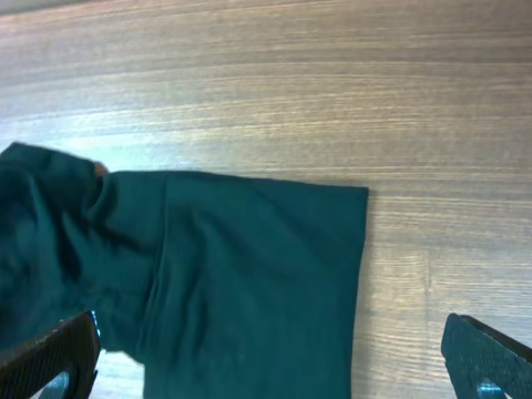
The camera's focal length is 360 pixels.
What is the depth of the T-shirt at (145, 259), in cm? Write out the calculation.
Real span ≈ 17.2 cm
Opposite edges: (133, 357), (157, 171)
Span in the image = √((157 - 133)² + (357 - 171)²) = 188 px
Distance from the camera = focal length × real span / span in the image = 360 × 17.2 / 188 = 32.9 cm
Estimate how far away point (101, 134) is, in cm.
37.4
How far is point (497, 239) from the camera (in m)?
0.28
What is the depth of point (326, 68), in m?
0.34
